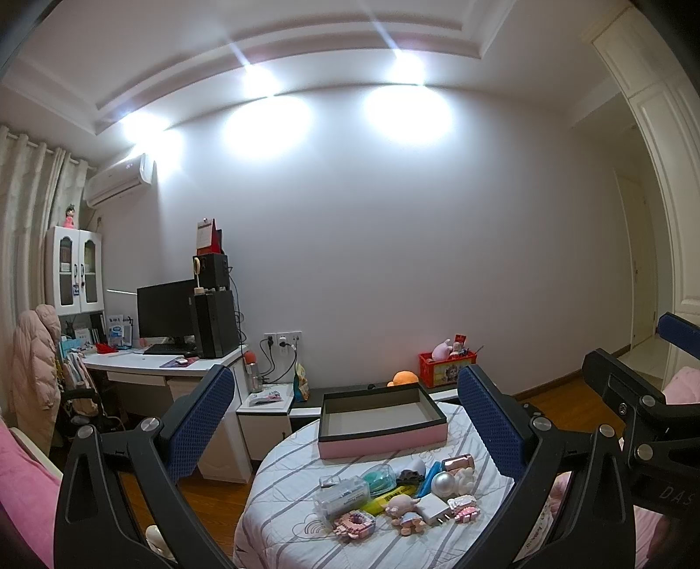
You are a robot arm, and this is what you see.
Compute the depth of pixel (235, 223) in camera coordinates. Answer: 1.65 meters.
Compute the depth of pixel (330, 490) in camera coordinates. Answer: 0.32 meters.
Compute the depth of pixel (502, 464) in camera coordinates. Answer: 0.06 meters.
Compute the depth of pixel (269, 403) in camera coordinates. Answer: 1.36 meters.
Compute the depth of pixel (538, 205) in camera coordinates. Answer: 1.65 meters.
Compute the depth of pixel (174, 258) in camera coordinates. Answer: 1.66 meters.
